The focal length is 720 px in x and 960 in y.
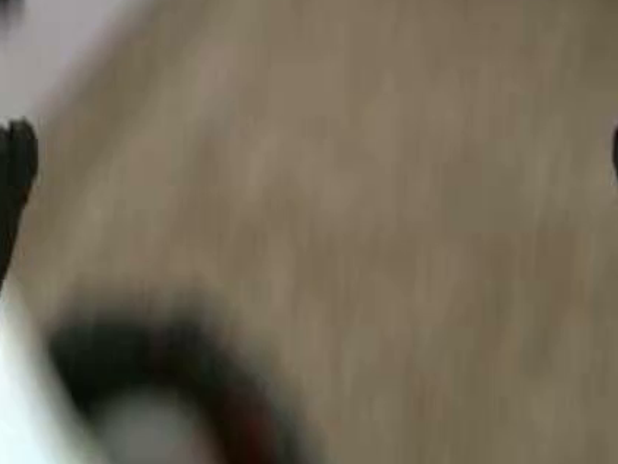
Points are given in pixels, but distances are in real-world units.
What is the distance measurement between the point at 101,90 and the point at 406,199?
518mm

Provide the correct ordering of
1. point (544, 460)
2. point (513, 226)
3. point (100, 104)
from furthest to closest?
point (100, 104)
point (513, 226)
point (544, 460)

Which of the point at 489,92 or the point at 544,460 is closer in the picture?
the point at 544,460

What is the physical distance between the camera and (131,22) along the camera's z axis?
115.9cm

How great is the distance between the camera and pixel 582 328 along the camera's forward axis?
80.3cm

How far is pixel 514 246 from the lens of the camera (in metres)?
0.889

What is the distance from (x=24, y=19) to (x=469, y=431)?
72.5 cm

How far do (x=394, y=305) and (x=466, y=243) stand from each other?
0.112m

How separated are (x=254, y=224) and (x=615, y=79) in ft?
1.720

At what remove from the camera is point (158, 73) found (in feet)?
4.067

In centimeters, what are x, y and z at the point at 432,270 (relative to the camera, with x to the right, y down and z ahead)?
(15.3, 3.3, 89.9)

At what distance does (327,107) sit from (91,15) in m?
0.391

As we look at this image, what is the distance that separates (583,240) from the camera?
869 mm

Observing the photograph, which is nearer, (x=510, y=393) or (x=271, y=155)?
(x=510, y=393)

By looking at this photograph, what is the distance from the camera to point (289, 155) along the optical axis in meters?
1.104

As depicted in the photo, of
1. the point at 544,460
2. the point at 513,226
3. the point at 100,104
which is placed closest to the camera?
the point at 544,460

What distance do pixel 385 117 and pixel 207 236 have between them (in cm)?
30.3

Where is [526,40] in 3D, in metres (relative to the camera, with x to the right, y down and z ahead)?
(0.330, -0.221, 1.082)

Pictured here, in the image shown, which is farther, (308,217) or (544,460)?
(308,217)

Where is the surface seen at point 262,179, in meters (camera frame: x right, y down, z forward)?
(-0.071, -0.062, 1.086)

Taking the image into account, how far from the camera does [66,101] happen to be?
107.5 cm

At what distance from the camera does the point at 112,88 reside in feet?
3.805

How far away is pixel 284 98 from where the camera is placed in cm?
119.6
